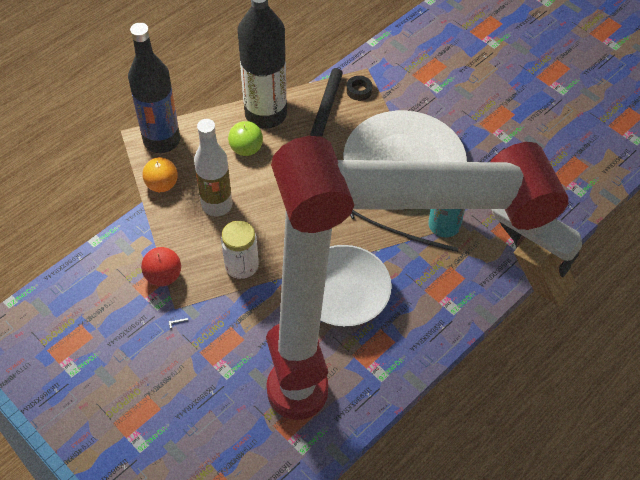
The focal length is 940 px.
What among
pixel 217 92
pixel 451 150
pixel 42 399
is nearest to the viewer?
pixel 42 399

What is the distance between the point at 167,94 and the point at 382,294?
0.550 meters

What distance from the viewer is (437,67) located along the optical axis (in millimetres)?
2016

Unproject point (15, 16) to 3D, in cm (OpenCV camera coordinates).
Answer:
(-104.6, -76.8, 322.3)

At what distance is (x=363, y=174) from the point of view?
1.110 metres

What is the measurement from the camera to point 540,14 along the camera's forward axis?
2108 mm

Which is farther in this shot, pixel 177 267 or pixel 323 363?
pixel 177 267

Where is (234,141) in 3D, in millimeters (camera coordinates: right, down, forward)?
(-167, -192, 1833)

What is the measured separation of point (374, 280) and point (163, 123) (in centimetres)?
51.0

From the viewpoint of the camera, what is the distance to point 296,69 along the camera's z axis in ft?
10.173

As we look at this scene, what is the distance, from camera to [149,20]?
3.219 meters

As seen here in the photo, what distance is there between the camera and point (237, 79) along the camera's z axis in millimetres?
3073

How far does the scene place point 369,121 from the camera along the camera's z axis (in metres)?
1.909

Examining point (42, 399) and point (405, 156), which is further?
point (405, 156)

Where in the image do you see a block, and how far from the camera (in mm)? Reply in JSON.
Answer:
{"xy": [544, 272], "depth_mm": 1432}

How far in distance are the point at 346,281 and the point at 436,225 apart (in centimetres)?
20.0

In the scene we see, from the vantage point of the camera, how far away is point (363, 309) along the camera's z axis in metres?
1.681

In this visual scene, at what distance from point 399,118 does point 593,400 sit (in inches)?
40.43

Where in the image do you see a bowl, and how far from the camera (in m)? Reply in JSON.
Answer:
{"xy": [354, 286], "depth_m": 1.709}
